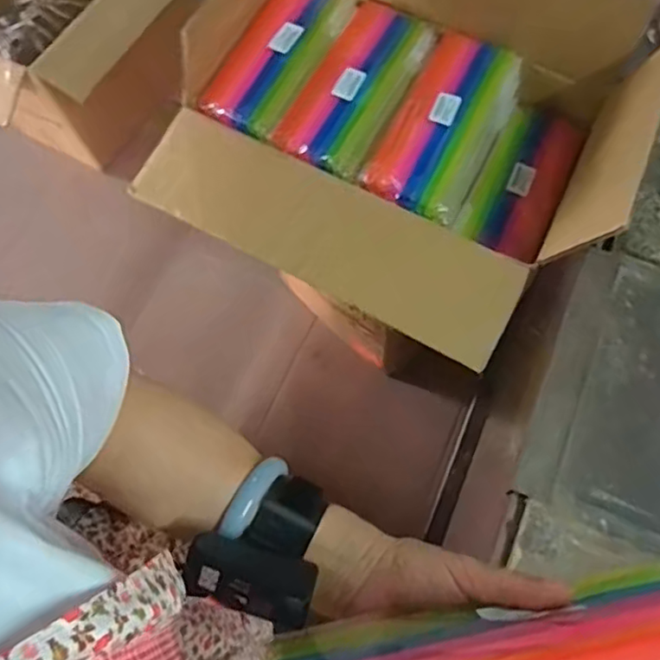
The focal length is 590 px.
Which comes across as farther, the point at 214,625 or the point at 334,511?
the point at 214,625

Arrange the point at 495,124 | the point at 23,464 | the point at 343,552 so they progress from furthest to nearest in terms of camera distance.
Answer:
the point at 495,124 > the point at 343,552 > the point at 23,464

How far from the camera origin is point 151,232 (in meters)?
1.473

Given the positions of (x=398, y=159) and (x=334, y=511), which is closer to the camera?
(x=334, y=511)

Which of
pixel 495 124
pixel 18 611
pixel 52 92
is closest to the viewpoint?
pixel 18 611

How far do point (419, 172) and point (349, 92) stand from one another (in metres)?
0.155

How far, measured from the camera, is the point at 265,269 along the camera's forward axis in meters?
1.427

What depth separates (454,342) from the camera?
2.285 ft

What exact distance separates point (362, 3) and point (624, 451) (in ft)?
2.316

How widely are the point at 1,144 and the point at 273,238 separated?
1082 millimetres

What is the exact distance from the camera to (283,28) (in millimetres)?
834

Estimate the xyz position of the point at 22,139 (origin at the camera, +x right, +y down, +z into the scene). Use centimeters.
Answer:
(-75.9, -47.1, 147.6)

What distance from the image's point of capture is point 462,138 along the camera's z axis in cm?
75.9

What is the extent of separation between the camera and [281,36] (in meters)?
0.831

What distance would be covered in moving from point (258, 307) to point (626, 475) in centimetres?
99.4

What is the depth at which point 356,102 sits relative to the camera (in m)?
0.795

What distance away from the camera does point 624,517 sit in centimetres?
53.5

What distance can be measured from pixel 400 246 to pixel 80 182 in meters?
1.051

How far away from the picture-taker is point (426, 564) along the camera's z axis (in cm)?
32.8

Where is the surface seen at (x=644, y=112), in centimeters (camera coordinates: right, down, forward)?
(36.1, -24.9, 65.5)

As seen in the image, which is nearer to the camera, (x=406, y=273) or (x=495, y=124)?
(x=406, y=273)

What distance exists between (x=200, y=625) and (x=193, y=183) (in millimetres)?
543

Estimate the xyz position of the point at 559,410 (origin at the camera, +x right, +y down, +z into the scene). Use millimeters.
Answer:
(230, 80, 581)
